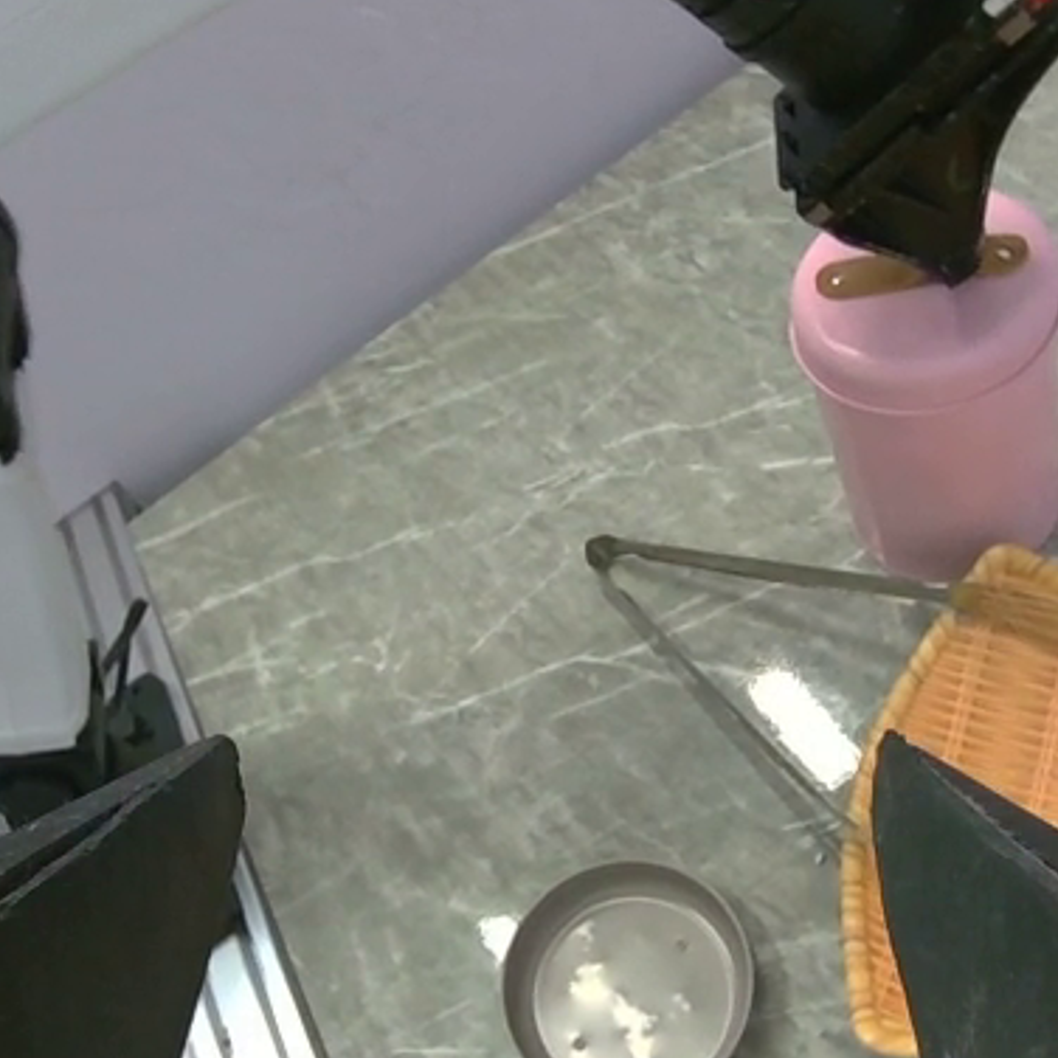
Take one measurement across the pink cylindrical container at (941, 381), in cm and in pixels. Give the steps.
Actual size ≈ 9.3 cm
Edges: (826, 423), (1056, 368)
Size in pixels = √((1056 - 826)² + (423 - 368)²) = 236 px
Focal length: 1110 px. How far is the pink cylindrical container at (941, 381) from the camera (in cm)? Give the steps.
Distance from the camera = focal length · actual size / size in pixels = 1110 · 9.3 / 236 = 43.7 cm
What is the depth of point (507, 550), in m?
0.667
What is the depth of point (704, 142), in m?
0.786
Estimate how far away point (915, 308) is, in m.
0.431
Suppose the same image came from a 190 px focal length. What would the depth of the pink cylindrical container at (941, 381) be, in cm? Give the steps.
Distance from the camera = focal length · actual size / size in pixels = 190 · 9.3 / 236 = 7.5 cm
